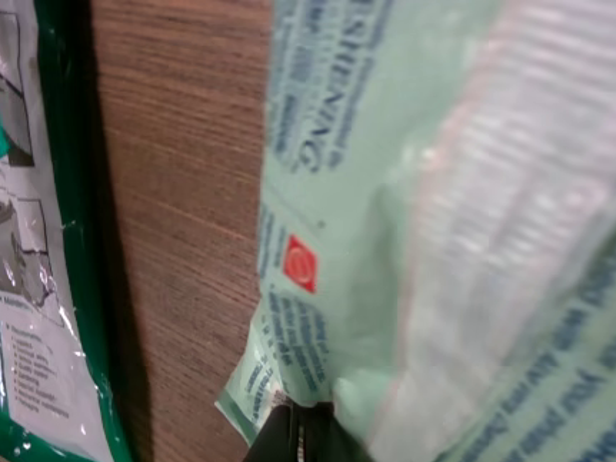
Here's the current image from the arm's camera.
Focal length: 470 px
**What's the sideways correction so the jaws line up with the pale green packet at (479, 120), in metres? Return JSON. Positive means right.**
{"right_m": 0.030}

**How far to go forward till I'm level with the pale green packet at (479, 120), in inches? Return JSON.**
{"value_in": 0.3}

